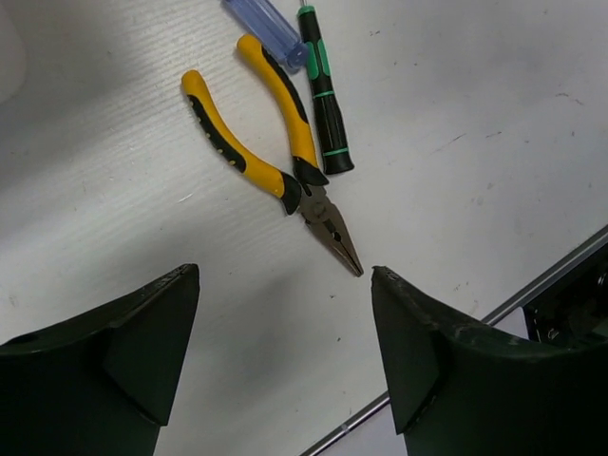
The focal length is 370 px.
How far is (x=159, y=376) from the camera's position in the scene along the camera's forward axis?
10.9 cm

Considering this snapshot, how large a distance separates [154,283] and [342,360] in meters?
0.193

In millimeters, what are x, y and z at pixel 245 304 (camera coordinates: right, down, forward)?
(-33, 47, 241)

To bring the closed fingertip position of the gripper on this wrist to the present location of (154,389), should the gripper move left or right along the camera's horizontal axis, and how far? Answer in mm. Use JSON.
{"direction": "left", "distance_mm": 35}

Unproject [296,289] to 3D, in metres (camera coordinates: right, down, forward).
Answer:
(0.000, 0.039, 0.253)

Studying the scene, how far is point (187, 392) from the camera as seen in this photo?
0.238m

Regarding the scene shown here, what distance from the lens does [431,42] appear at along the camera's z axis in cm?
25.5

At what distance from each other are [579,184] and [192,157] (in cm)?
34.2

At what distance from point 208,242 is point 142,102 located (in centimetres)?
8.6

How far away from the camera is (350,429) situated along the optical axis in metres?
0.291

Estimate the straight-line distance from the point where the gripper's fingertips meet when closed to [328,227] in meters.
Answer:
0.097

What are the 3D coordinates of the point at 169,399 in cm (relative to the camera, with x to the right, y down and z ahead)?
(-4.1, 5.3, 11.8)

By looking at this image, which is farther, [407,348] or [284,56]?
[284,56]

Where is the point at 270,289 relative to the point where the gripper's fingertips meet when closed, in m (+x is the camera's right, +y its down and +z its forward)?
(-0.012, 0.021, 0.096)

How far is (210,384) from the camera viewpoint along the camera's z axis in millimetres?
243

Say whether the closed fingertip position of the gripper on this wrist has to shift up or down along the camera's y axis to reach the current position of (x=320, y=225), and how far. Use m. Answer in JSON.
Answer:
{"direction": "up", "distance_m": 0.021}

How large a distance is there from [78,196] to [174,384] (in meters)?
0.126

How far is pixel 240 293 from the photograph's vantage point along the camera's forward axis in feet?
0.784

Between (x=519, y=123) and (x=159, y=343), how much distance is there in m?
0.313

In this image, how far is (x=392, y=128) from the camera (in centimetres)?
25.6

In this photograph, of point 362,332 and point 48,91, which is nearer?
point 48,91

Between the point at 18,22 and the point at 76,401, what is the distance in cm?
19.0

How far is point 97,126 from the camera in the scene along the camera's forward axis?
0.635 ft

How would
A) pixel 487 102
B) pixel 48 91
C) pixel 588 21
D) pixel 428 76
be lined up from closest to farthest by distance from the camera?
1. pixel 48 91
2. pixel 428 76
3. pixel 487 102
4. pixel 588 21

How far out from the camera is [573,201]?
1.109ft

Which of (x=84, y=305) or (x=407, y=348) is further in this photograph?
(x=84, y=305)

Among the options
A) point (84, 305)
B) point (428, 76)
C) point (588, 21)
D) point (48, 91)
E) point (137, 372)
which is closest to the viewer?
point (137, 372)
